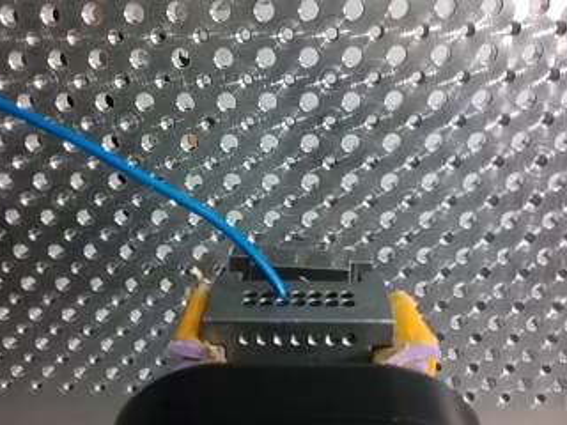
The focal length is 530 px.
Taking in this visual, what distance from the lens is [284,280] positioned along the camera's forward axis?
156 millimetres

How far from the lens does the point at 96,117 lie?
0.268 metres

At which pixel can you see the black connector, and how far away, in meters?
(296,323), 0.140 meters

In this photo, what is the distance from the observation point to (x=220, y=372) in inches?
3.94

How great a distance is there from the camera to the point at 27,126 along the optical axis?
273 mm

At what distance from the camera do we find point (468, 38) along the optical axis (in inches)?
9.48

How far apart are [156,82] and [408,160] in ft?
0.420

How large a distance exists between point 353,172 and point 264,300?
13.3cm

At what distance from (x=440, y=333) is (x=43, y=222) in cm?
22.6

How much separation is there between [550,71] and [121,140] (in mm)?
206

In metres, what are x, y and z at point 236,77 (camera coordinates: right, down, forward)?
(-0.022, -0.064, 0.256)

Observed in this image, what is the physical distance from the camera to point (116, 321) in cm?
30.8

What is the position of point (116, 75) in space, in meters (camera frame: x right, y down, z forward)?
(-0.080, -0.066, 0.261)

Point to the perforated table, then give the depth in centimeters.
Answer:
(489, 133), 25.4 centimeters

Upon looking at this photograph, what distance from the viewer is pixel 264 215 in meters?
0.278

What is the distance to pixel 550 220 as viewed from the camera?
26.8 centimetres

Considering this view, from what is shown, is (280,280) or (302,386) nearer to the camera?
(302,386)

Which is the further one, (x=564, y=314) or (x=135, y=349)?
(x=135, y=349)

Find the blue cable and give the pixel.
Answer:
[94, 149]

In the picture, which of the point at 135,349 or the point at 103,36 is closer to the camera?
the point at 103,36
